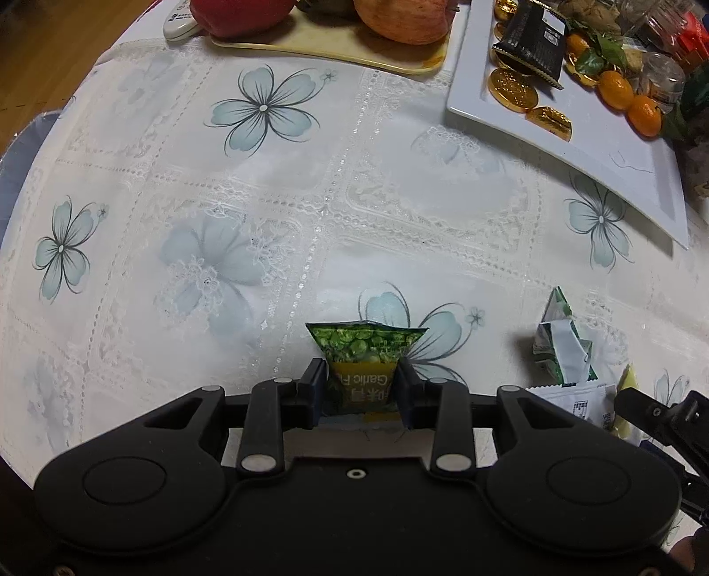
**Question:** How far is pixel <165, 279> located from pixel <268, 100>?
a. 13 in
b. 8 in
c. 5 in
d. 22 in
**Answer:** c. 5 in

**Question:** Need to know the nearer one: pixel <165, 279> or pixel <525, 145>.
a. pixel <165, 279>
b. pixel <525, 145>
**Answer:** a. pixel <165, 279>

**Question:** So how far away from us is pixel <423, 322> in this picture?
a. 7 in
b. 4 in
**Answer:** a. 7 in

